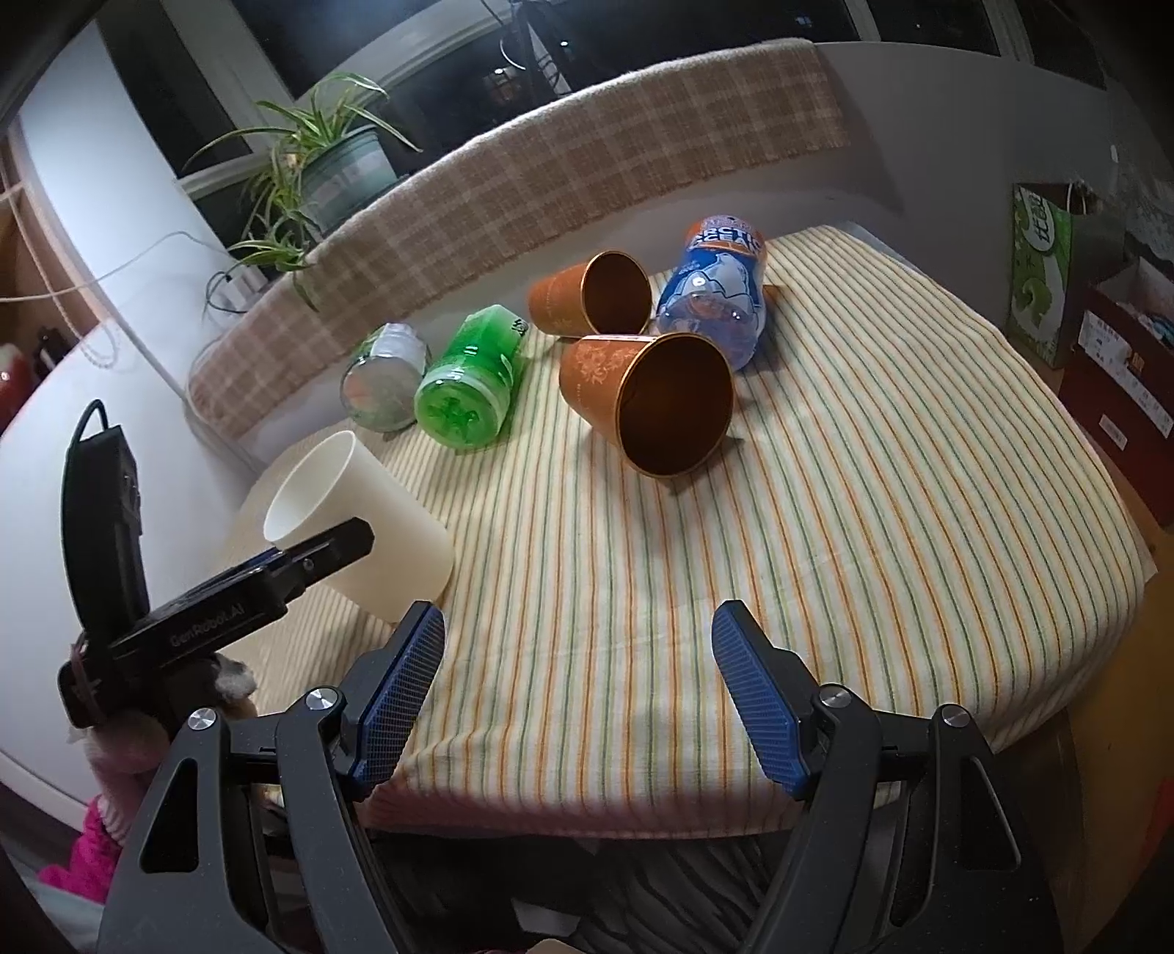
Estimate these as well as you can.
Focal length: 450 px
Do you know how wide the green tea bottle is?
5.9 centimetres wide.
Estimate the camera's range to the green tea bottle.
29.2 centimetres.
I need to know which of the striped cloth seen at (915, 521) and the white cup is farther from the camera.
It's the white cup.
